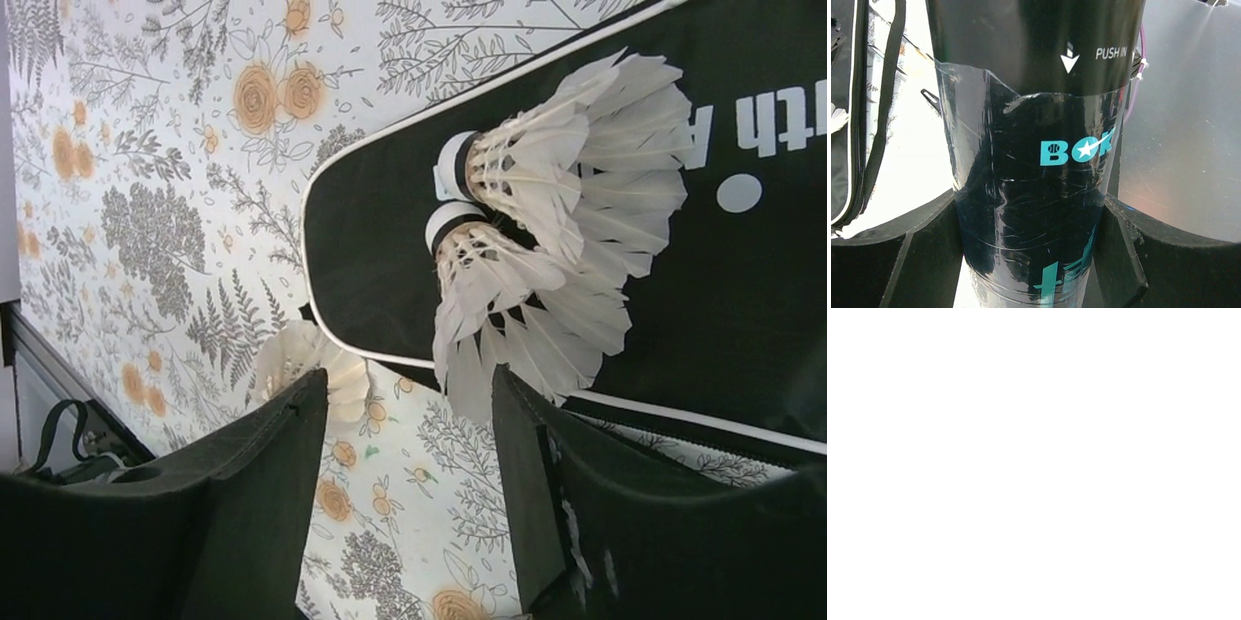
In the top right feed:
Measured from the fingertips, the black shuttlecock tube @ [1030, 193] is 7.2 centimetres away.
